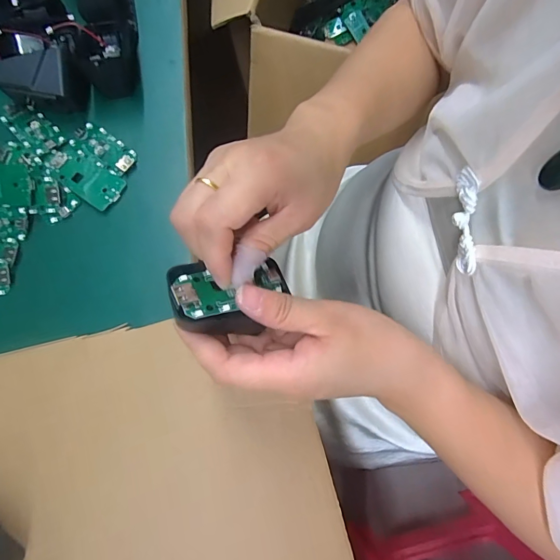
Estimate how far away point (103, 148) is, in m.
0.338
